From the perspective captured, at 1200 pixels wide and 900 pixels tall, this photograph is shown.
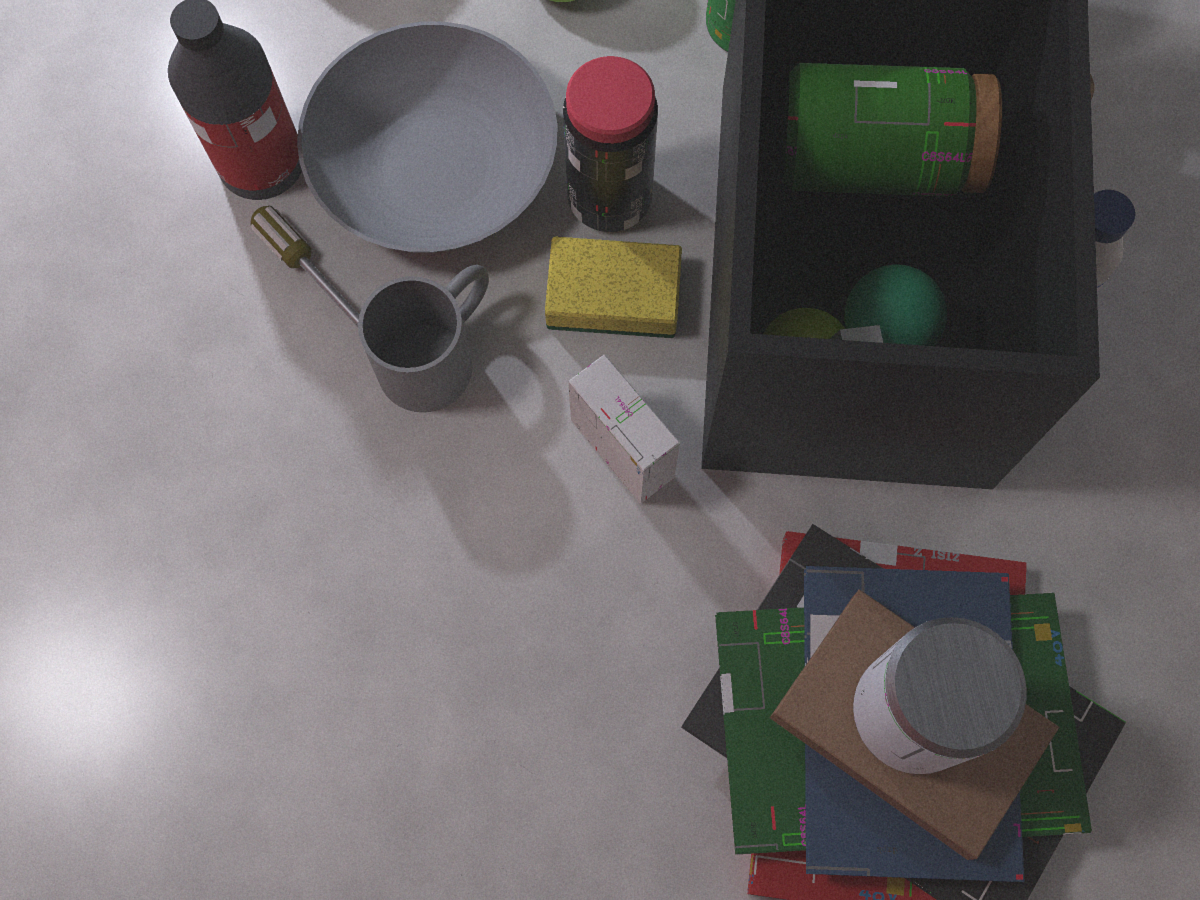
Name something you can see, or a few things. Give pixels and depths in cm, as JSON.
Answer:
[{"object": "screwdriver", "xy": [294, 251], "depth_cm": 100.2}]

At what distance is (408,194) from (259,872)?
48.1cm

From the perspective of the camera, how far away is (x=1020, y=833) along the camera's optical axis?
0.849 metres

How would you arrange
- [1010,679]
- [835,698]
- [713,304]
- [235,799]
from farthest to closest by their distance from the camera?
[713,304], [235,799], [835,698], [1010,679]

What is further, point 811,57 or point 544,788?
point 811,57

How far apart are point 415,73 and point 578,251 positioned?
0.193 meters

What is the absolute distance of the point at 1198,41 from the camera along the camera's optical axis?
42.35 inches

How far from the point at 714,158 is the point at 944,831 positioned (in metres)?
0.505

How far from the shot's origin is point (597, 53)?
3.524ft

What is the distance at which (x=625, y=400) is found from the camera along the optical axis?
0.905 metres

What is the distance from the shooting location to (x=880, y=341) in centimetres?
90.2

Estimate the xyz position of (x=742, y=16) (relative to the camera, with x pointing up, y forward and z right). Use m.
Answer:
(0.263, 0.859, 0.087)

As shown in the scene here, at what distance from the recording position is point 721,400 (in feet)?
2.756

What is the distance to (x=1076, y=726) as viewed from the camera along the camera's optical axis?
89.0cm

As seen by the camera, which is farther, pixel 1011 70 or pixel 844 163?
pixel 1011 70

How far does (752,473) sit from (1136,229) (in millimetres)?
340

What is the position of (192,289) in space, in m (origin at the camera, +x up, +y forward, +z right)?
(0.115, 1.017, -0.293)

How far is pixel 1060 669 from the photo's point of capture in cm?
89.0
